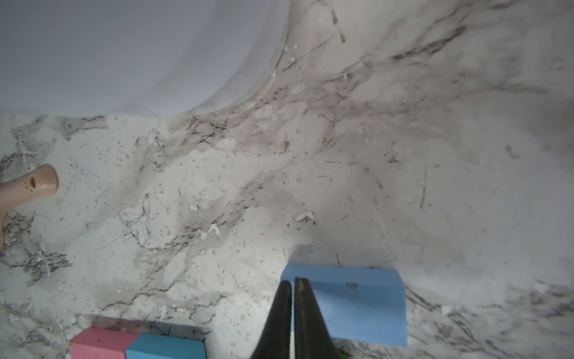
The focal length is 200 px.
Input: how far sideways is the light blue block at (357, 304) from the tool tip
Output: Right by 3.2 centimeters
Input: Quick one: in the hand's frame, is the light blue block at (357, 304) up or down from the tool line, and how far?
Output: Down by 0.5 centimeters
